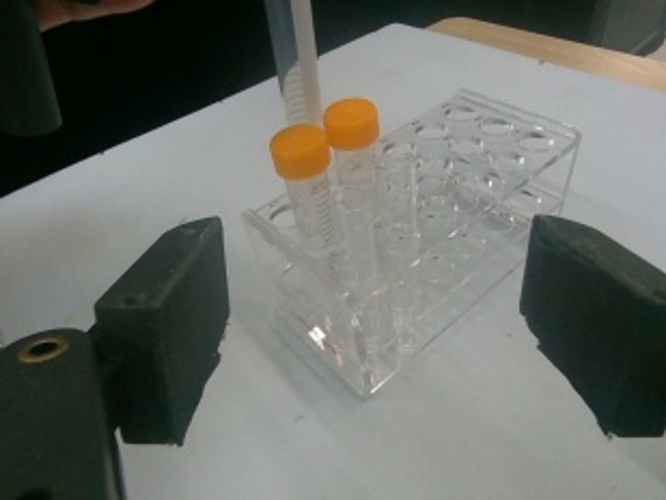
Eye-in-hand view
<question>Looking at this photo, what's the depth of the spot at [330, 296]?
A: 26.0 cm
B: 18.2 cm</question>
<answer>B</answer>
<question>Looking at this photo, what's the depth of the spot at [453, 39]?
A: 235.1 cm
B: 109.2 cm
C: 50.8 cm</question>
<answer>C</answer>
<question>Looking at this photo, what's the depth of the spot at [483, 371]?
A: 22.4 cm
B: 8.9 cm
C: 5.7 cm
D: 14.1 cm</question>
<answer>A</answer>
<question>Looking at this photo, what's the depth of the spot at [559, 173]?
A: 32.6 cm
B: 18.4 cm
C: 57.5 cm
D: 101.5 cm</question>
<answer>A</answer>
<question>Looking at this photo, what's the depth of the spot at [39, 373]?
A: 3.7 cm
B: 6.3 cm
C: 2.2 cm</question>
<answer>B</answer>
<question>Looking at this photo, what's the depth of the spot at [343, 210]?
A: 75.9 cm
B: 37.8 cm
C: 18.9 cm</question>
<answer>C</answer>
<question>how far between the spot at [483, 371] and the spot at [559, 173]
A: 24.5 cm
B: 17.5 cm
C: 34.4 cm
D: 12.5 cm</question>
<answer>B</answer>
